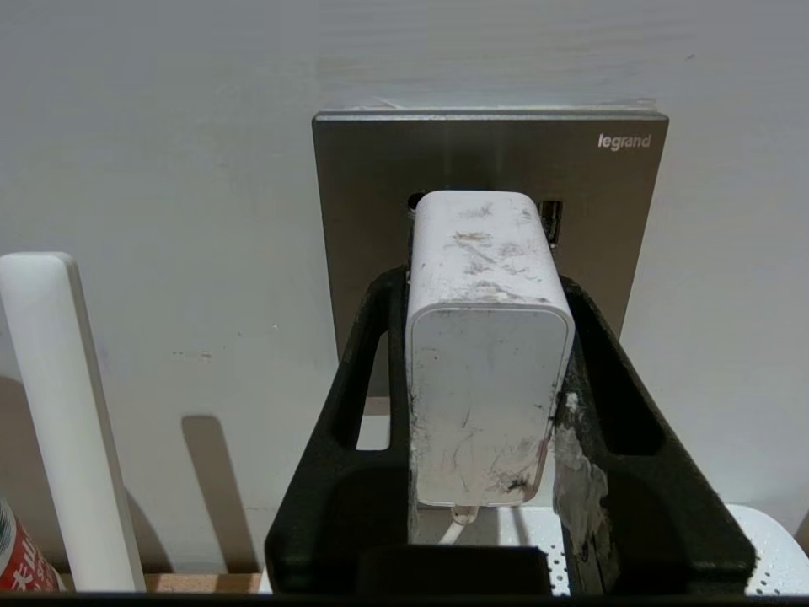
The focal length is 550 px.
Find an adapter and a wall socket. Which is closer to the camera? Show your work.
Adapter: at (483, 337), depth ≈ 9.7 cm
Wall socket: at (612, 194), depth ≈ 13.8 cm
Compare the depths: 9.7 < 13.8
Answer: adapter
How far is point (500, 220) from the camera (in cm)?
11.4
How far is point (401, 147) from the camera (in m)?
0.131
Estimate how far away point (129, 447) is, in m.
0.197
